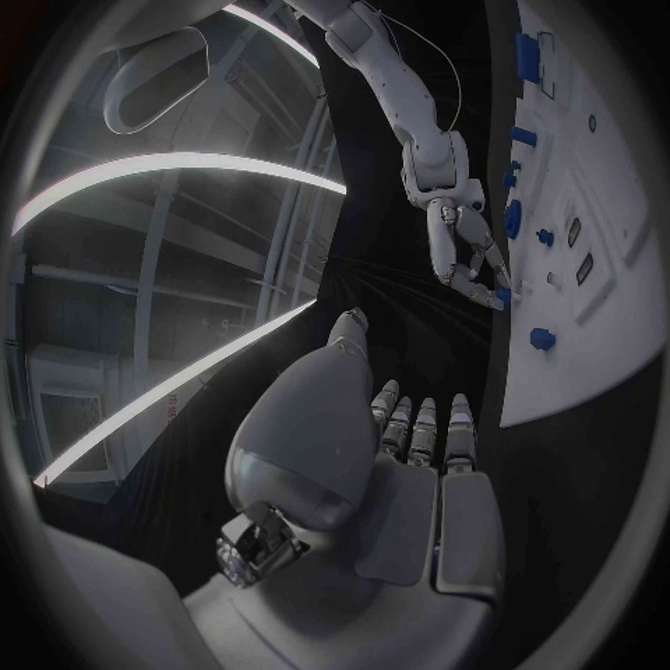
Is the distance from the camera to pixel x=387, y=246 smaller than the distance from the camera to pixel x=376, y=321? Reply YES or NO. NO
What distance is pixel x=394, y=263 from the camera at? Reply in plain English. 121 centimeters from the camera.
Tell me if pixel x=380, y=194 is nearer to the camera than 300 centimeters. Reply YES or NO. YES
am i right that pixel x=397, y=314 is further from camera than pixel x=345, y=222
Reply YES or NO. NO
